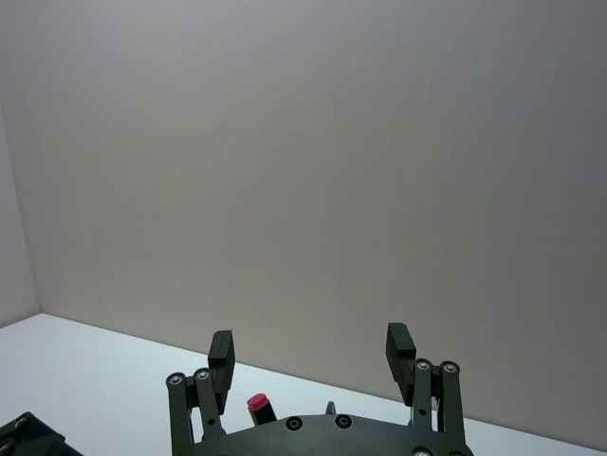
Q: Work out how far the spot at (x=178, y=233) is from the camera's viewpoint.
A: Maybe 21.5 inches.
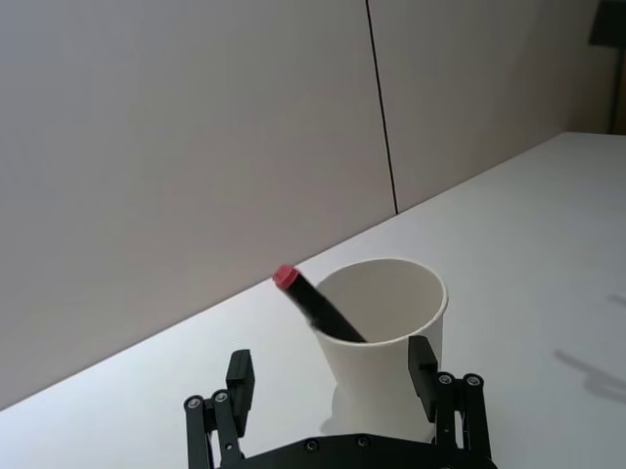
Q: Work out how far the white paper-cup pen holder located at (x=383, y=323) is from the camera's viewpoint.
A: Maybe 11.1 inches.
